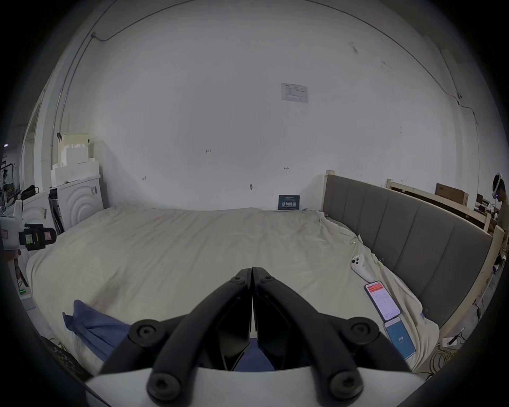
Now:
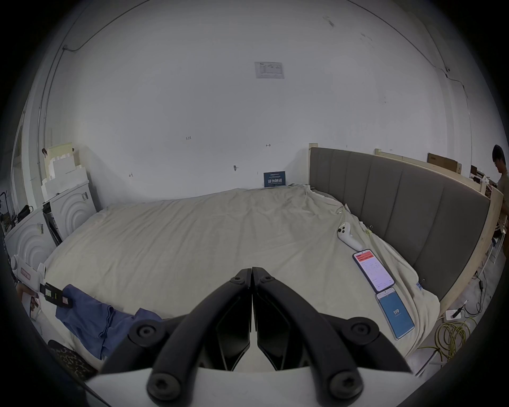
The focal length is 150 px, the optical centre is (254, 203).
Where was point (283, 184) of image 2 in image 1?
[297, 207]
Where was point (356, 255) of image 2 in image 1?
[368, 286]
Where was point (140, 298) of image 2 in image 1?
[149, 312]
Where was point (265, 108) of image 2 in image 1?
[287, 131]
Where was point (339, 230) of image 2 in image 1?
[353, 261]
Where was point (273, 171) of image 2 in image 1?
[289, 195]
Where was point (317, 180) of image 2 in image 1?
[331, 208]
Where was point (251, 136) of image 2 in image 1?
[271, 157]
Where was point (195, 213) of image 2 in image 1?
[209, 228]
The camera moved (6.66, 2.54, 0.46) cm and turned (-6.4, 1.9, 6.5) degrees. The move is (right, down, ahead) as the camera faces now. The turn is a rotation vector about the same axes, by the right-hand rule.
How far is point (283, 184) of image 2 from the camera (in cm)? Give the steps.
Match in image 1: (297, 207)
Lens distortion: small
With the camera's turn undone = (297, 207) rotated by (6.4, -1.9, -6.5) degrees = (291, 186)
Shift in x = 291 - 283 = 8 px, too small to triangulate
Depth by eye ≈ 123.0 cm
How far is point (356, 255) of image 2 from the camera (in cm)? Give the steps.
Match in image 1: (368, 286)
Lens distortion: too large to triangulate
Depth by eye ≈ 40.1 cm
